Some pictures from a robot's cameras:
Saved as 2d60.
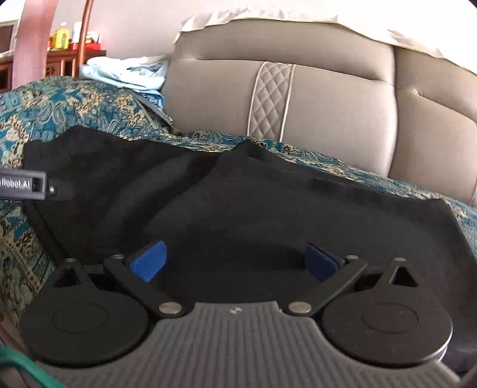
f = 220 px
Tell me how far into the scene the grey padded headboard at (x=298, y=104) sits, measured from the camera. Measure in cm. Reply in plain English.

Measured from the camera, the grey padded headboard at (x=298, y=104) is 48.1 centimeters away.

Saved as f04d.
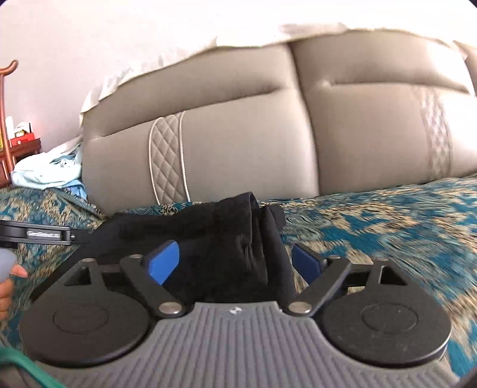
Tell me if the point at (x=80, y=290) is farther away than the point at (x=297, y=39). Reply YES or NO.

NO

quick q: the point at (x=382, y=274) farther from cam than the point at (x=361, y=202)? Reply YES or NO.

NO

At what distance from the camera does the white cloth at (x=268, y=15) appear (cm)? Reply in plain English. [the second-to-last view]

Looking through the camera, the white cloth at (x=268, y=15) is about 49.4 centimeters away.

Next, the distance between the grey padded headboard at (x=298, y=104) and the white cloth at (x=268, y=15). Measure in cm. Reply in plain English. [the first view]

A string stretched from the grey padded headboard at (x=298, y=104) to the white cloth at (x=268, y=15) would measure 31.1 centimeters.

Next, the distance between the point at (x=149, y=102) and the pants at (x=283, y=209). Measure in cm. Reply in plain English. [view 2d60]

Taking depth into account, the point at (x=149, y=102) and the pants at (x=283, y=209) are 52.0 centimeters apart.

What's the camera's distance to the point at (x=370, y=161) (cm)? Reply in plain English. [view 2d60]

The depth of the point at (x=370, y=161) is 46.0 centimeters.

